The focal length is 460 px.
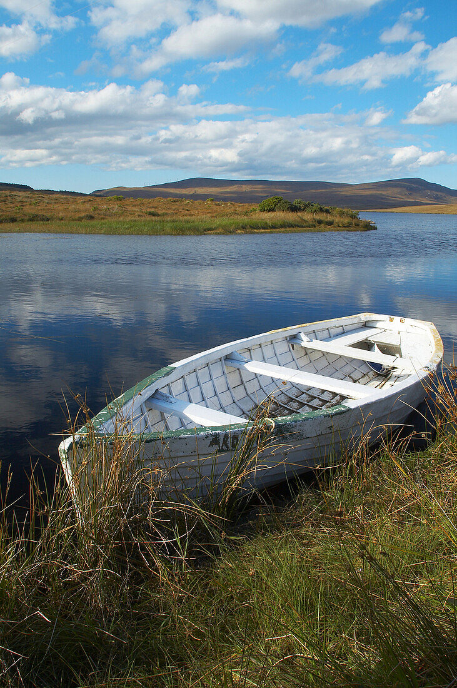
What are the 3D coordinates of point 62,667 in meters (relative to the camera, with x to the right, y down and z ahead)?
(-0.72, 1.40, 2.02)

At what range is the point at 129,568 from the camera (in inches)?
101

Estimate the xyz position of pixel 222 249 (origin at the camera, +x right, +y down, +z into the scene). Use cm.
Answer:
(-29, -490, 2420)

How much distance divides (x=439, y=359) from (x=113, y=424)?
445cm

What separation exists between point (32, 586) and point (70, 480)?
2.34 ft

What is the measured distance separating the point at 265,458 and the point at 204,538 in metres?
0.91

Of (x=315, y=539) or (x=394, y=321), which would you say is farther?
(x=394, y=321)

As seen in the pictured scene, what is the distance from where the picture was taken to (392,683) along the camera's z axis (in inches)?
60.4

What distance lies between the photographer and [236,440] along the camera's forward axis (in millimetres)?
3475

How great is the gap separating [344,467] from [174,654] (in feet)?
6.34

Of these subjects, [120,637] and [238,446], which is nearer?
[120,637]

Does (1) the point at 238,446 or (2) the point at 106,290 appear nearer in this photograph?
(1) the point at 238,446

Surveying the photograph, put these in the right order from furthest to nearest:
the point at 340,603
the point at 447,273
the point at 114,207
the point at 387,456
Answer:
the point at 114,207 > the point at 447,273 > the point at 387,456 > the point at 340,603

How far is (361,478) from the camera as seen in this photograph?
11.4ft

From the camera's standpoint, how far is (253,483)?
3.74 meters

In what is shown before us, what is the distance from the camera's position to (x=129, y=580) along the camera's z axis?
2.51m

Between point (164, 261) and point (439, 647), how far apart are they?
1913 centimetres

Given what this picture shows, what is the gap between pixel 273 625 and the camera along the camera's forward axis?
2.07m

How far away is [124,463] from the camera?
2.69 meters

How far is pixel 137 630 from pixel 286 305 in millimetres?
10807

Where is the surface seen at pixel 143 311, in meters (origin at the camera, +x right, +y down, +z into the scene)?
(-2.08, -0.80, 11.39)

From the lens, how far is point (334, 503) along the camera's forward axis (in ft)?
10.6

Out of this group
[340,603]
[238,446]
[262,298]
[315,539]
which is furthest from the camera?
[262,298]
